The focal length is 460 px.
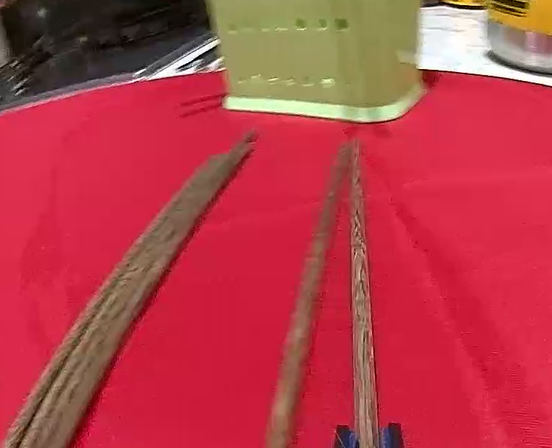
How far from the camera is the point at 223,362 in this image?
0.505ft

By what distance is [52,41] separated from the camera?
34.80 inches

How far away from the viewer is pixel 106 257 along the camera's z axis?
22.1cm

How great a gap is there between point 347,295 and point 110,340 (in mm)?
94

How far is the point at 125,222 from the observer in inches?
9.57

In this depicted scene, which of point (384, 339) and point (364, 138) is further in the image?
point (364, 138)

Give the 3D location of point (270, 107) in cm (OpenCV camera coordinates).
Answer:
(-0.6, -8.4, 32.2)

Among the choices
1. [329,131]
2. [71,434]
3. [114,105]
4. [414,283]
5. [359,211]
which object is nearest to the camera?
[71,434]

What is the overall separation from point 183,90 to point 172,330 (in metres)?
0.294

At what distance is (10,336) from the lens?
191 mm

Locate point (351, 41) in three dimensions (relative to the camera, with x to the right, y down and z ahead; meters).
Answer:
(0.040, -0.112, 0.262)

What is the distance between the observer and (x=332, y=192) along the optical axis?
225 millimetres

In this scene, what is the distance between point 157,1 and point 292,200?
1.745 feet

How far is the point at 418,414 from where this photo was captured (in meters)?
0.123

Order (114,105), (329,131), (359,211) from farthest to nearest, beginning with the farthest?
(114,105)
(329,131)
(359,211)

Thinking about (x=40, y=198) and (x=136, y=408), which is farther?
(x=40, y=198)

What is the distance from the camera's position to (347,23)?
257 mm

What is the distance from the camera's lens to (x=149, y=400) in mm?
147

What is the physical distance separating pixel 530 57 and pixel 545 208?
0.772 ft

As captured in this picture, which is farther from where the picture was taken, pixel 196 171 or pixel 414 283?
pixel 196 171

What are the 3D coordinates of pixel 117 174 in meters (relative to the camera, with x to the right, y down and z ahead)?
(-0.107, -0.037, 0.295)

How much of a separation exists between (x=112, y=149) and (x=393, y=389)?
0.917 ft

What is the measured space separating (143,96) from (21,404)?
32.9cm
